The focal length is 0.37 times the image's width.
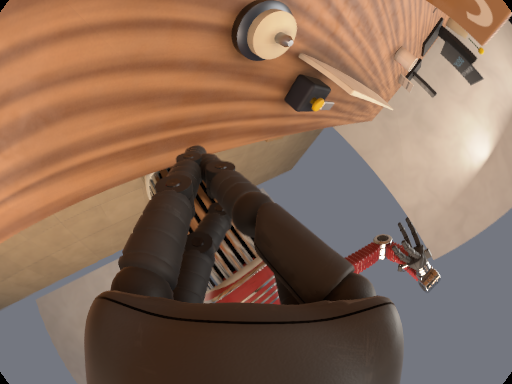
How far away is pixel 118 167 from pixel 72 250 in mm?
2244

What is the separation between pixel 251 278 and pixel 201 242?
42.0cm

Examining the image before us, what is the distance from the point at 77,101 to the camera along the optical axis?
0.410 ft

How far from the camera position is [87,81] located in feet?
0.389

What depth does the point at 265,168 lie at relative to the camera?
11.102 feet

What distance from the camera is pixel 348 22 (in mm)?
261

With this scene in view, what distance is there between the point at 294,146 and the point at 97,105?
3.464m

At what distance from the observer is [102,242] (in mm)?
1687

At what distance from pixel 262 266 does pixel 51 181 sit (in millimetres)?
515

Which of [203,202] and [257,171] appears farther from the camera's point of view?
[257,171]

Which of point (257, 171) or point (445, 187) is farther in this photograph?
point (257, 171)

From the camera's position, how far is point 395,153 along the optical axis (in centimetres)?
198.4

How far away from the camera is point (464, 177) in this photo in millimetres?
1305

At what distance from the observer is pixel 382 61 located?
52.4 centimetres

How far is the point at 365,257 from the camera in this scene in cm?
66.8

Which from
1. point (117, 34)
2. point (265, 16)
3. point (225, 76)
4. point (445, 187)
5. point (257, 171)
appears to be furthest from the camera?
point (257, 171)

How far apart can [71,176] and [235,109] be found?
0.310m

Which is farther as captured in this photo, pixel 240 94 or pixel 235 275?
pixel 235 275

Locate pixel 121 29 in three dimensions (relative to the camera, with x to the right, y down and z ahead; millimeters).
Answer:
(-133, -161, 102)

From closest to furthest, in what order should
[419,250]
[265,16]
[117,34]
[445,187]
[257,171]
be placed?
[117,34], [265,16], [419,250], [445,187], [257,171]

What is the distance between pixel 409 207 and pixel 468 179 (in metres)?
0.993

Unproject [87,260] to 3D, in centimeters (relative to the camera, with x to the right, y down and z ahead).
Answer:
(-223.3, 90.8, 167.2)

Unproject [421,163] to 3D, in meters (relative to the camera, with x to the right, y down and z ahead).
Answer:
(2.126, -0.366, 1.746)
